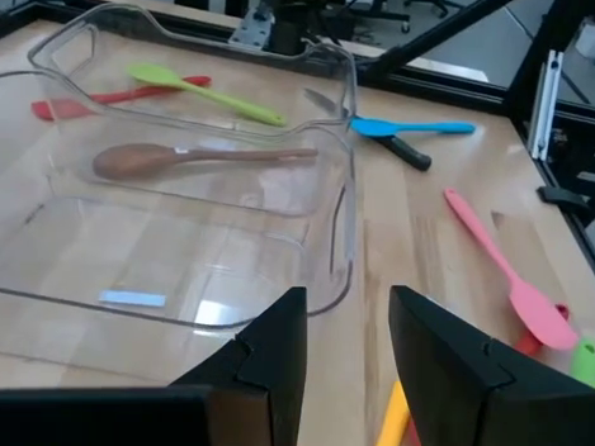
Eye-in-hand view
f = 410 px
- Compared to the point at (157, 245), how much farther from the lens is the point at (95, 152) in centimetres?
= 6.8
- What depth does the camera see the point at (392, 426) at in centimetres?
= 24.8
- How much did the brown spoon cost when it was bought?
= The photo can't tell me its price.
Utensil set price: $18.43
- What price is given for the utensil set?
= $18.43
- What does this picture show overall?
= A dark gripper is over a wooden tabletop with clear plastic bins and colorful kitchen utensils scattered around.
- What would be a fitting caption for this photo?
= Colorful utensils and clear bins on a wooden work surface.
